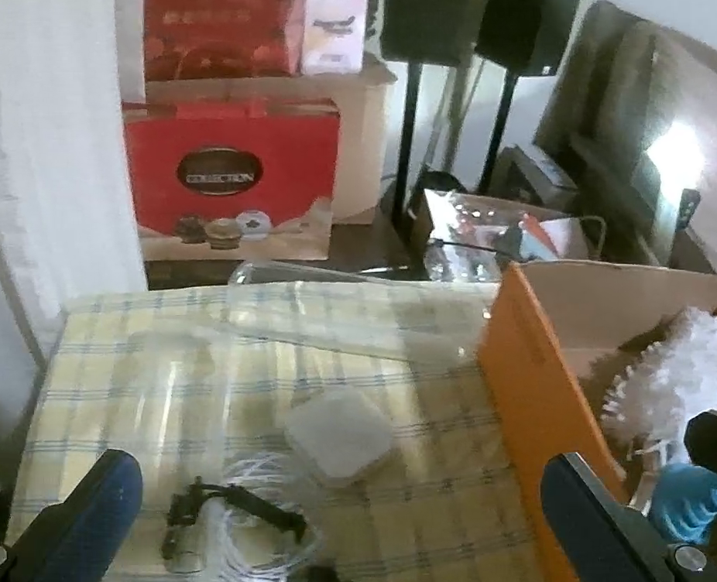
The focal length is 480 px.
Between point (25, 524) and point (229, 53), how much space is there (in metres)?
0.598

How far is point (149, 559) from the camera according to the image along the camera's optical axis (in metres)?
0.224

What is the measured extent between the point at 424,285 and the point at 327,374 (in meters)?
0.141

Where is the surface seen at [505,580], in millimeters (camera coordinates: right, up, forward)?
(90, -172, 240)

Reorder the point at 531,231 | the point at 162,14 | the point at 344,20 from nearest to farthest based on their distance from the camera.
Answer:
the point at 162,14 < the point at 344,20 < the point at 531,231

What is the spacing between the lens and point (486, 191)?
1.107m

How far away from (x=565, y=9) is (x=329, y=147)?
1.943 ft

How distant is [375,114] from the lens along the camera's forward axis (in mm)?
694

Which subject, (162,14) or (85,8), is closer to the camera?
(85,8)

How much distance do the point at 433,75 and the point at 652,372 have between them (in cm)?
92.1

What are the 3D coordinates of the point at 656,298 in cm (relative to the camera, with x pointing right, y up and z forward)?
(27.1, -0.3, 37.6)

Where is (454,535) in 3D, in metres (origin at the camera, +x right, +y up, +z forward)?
(0.060, -0.148, 0.262)

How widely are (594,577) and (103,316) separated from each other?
1.291 ft

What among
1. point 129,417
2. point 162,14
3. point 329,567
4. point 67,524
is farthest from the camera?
point 162,14

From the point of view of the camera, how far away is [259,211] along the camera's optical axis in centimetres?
66.8

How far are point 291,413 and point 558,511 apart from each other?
0.229 m

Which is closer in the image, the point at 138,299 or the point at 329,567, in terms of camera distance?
the point at 329,567

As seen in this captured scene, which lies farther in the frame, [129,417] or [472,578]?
[129,417]

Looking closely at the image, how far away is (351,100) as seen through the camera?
0.670 metres

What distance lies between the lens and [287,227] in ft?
2.278

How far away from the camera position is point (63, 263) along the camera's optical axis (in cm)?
42.1

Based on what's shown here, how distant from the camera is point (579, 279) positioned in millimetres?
349

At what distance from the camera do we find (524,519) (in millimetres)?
273
